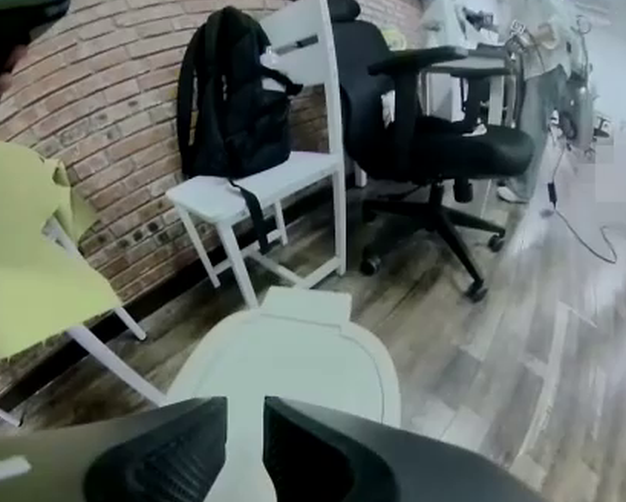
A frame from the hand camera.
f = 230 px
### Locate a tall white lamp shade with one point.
I don't see a tall white lamp shade.

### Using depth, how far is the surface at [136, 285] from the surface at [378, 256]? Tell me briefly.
My estimate is 0.929 metres.

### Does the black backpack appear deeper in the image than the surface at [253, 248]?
no

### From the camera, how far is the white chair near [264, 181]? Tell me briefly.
Estimated at 0.545 metres.

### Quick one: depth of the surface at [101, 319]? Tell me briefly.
Around 0.620 metres.

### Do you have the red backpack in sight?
no

